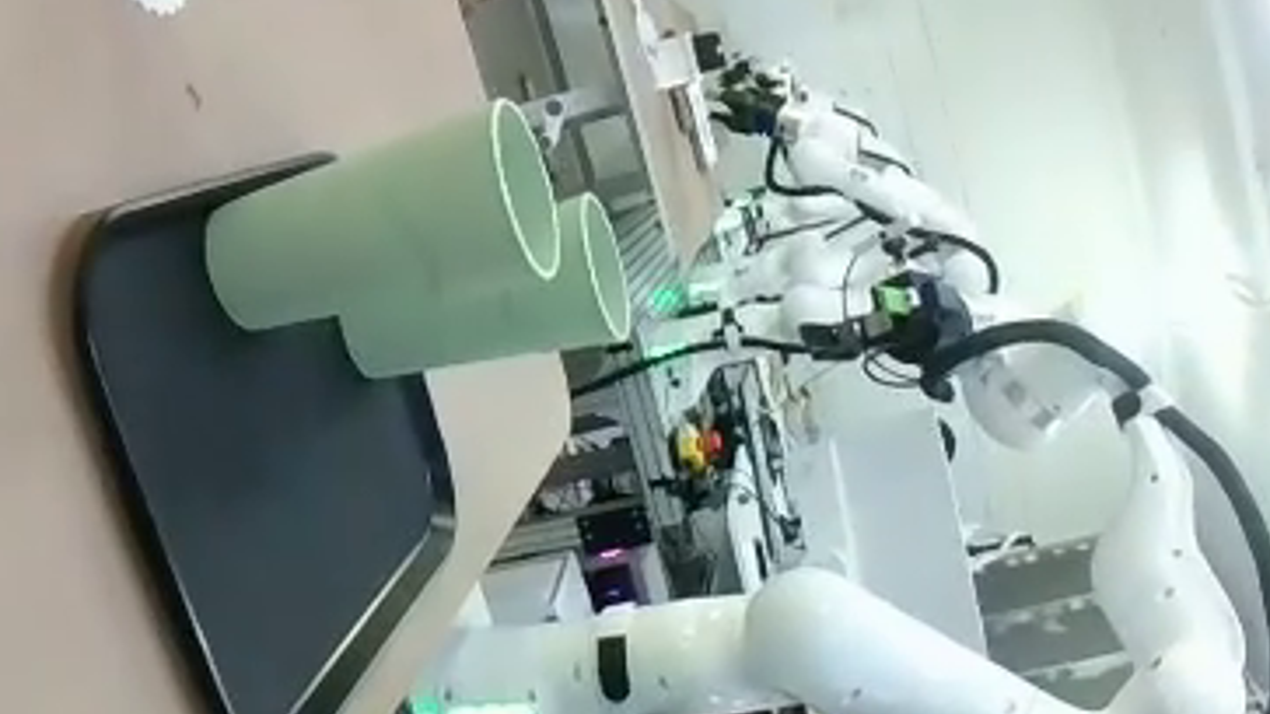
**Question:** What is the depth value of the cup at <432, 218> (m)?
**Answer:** 0.556

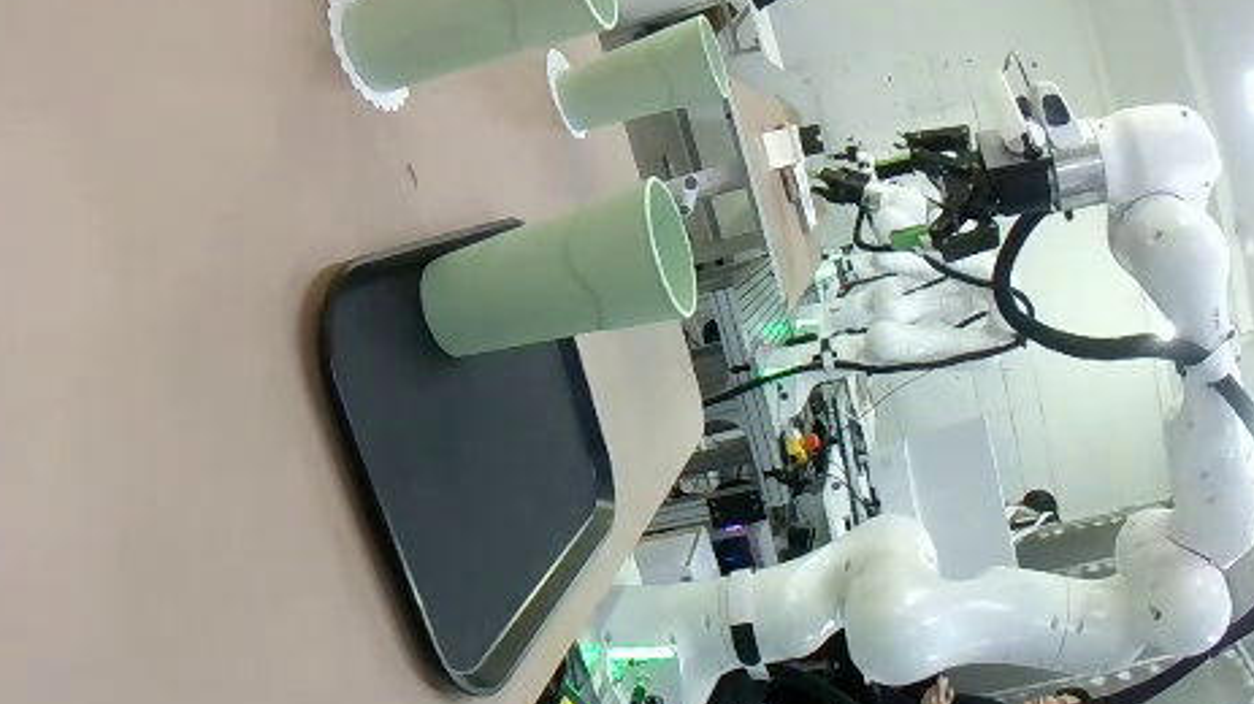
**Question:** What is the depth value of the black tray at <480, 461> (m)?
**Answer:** 0.633

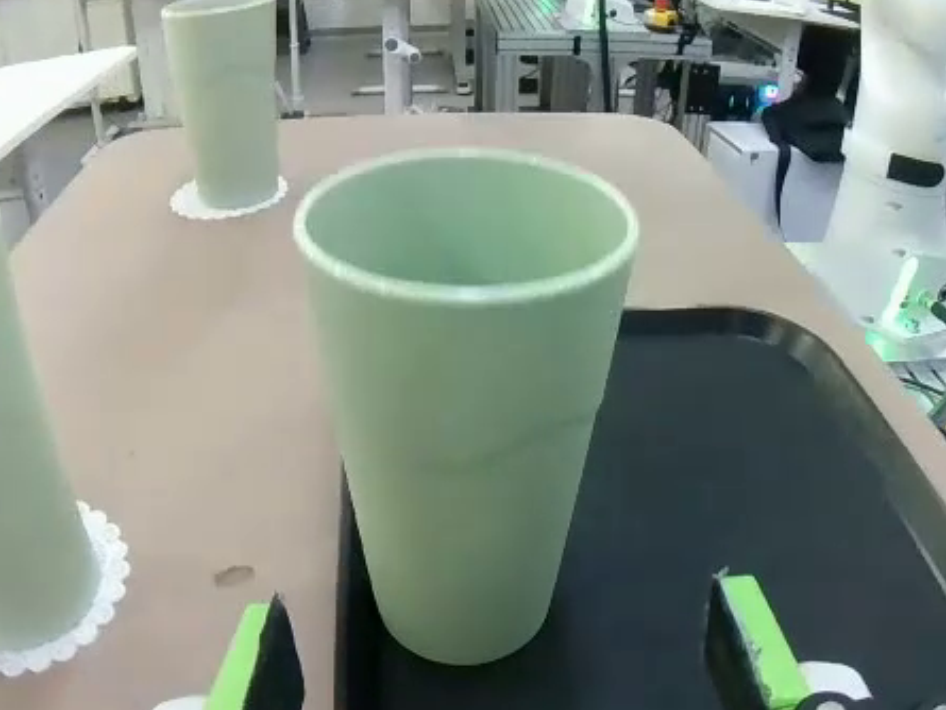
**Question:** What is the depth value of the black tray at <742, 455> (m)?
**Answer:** 0.353

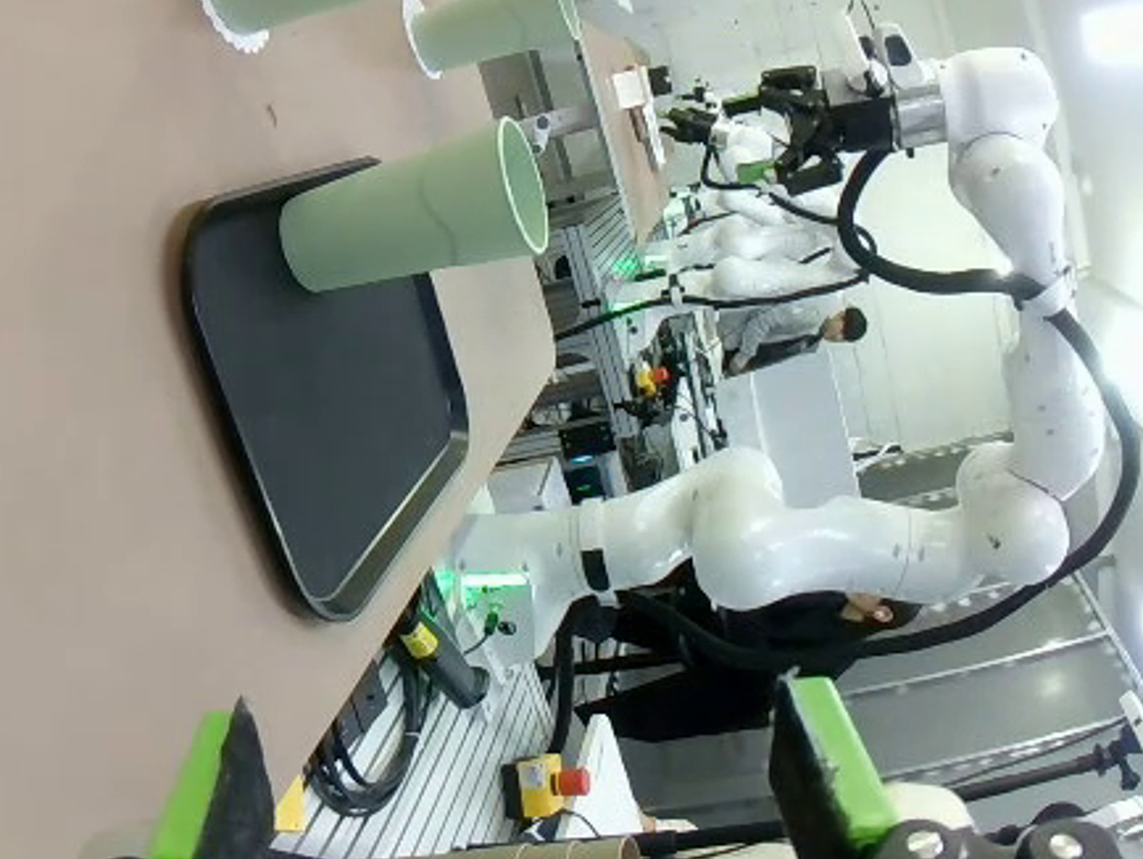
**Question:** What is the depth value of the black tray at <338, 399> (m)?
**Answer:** 0.632

